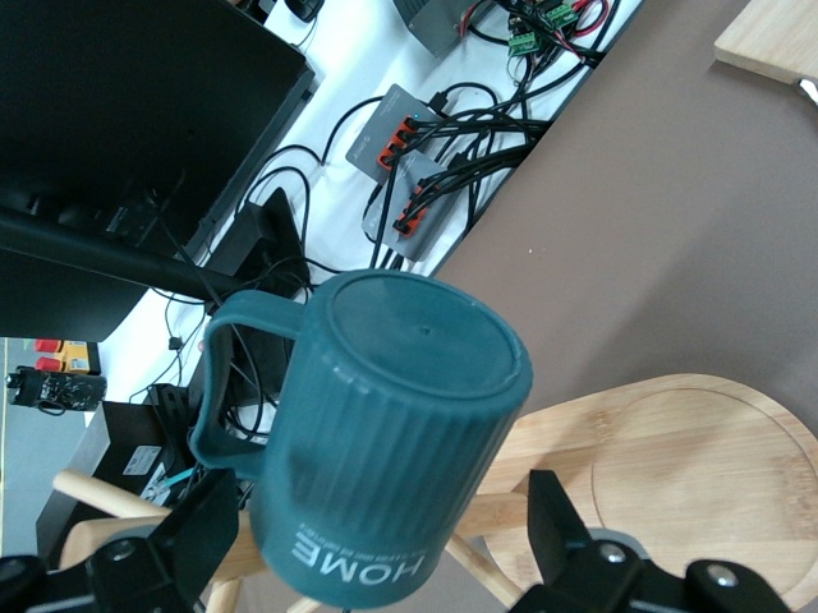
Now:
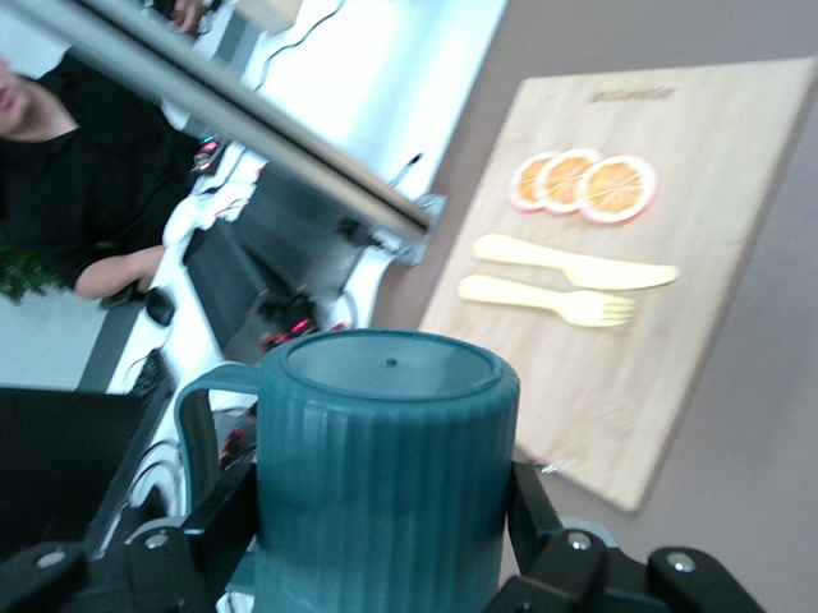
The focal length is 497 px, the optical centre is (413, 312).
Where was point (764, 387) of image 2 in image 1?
out of view
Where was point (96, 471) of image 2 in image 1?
[236, 134]
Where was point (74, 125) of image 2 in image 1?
out of view
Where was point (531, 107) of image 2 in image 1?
out of view
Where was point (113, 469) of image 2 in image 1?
[252, 140]
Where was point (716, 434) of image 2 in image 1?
out of view
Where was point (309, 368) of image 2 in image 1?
moved
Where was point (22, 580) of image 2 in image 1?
on the gripper
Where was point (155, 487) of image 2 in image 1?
[278, 191]
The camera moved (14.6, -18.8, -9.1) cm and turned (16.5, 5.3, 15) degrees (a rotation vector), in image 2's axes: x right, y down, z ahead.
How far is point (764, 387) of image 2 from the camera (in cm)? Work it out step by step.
In image 1: out of view, so can't triangulate
Depth by eye: about 30.9 cm
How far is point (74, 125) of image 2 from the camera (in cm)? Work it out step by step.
In image 1: out of view, so can't triangulate
Depth by eye: about 127.8 cm
